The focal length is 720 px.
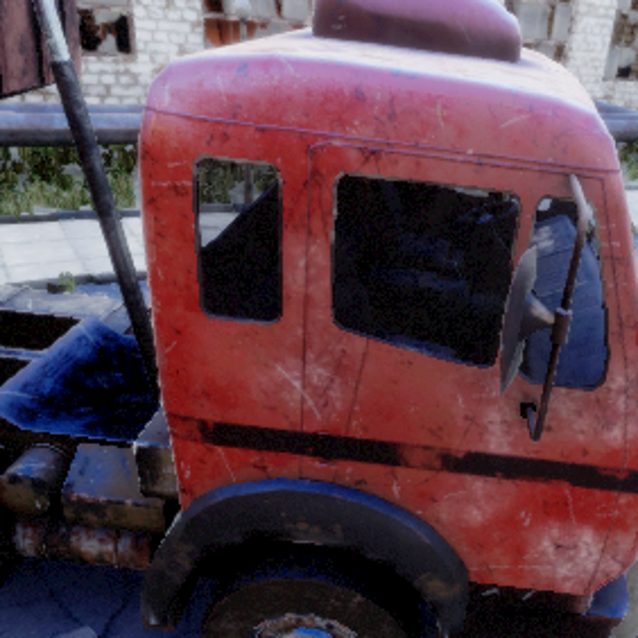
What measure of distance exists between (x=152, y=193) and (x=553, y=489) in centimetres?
210

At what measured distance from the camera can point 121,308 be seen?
6.47 meters

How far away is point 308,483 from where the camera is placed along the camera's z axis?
11.1 ft

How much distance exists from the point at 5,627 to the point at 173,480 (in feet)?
7.77

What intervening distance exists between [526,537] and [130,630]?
3.16 metres

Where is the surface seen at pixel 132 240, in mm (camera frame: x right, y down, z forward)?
(-2944, -1136, 12876)

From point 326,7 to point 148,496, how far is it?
2528 mm

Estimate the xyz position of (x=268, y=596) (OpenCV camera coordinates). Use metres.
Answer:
(-0.28, 1.52, 3.85)

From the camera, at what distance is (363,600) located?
12.3 ft

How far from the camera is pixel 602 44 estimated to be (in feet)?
81.1

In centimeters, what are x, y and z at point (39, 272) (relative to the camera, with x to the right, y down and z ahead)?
(-389, -53, 1138)

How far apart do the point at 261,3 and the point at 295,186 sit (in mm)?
34188

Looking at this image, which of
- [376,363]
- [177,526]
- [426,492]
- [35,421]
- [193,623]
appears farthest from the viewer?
[193,623]

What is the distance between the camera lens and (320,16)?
12.2ft

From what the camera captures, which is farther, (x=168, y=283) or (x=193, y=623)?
(x=193, y=623)

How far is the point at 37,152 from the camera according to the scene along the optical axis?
52.0 feet

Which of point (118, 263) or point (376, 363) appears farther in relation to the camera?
point (118, 263)

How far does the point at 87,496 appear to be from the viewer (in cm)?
430

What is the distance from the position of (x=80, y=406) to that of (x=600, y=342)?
3.23 metres

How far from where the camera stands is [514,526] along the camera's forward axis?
3.27 meters

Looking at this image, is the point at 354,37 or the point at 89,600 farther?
the point at 89,600

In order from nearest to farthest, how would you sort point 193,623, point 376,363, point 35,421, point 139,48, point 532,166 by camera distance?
point 532,166, point 376,363, point 35,421, point 193,623, point 139,48

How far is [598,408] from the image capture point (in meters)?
2.95
